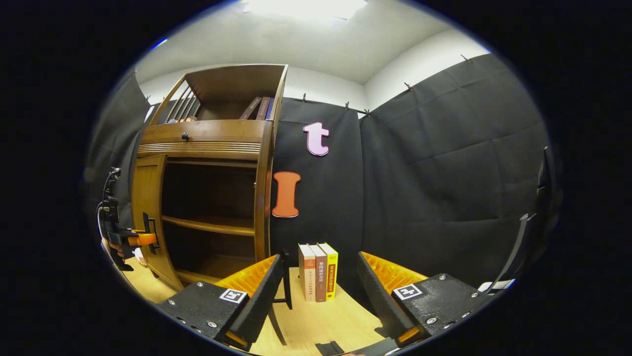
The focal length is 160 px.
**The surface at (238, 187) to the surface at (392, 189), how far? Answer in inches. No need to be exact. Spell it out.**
thirty-four inches

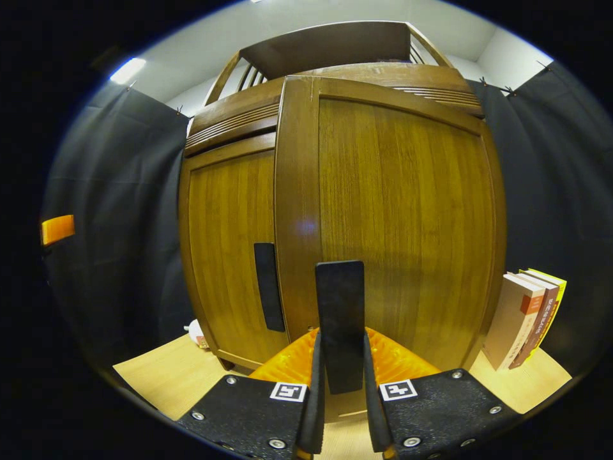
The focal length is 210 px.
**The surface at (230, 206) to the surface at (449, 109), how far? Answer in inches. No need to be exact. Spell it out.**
fourteen inches

